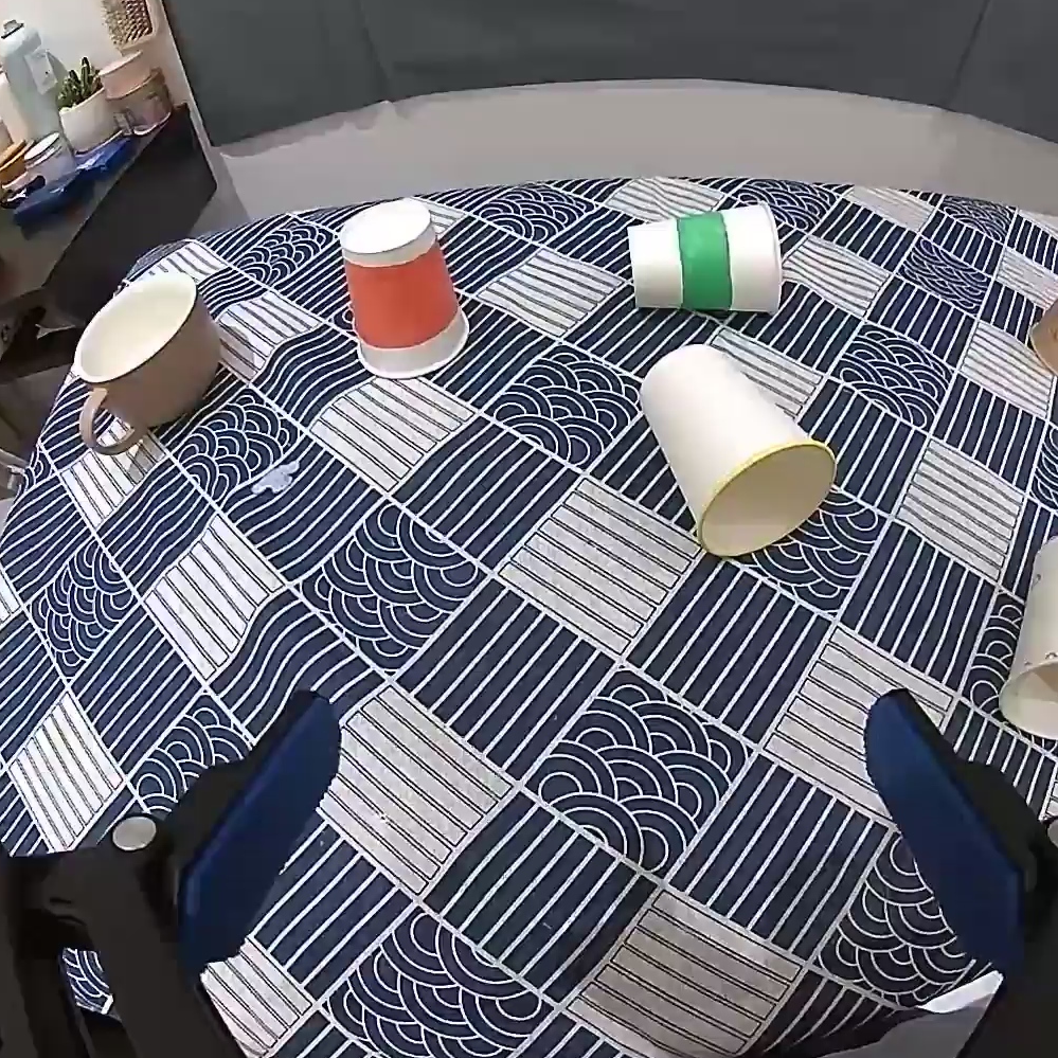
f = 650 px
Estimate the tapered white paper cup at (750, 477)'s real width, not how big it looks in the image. 6.0 cm
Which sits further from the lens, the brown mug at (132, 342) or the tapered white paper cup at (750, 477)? the brown mug
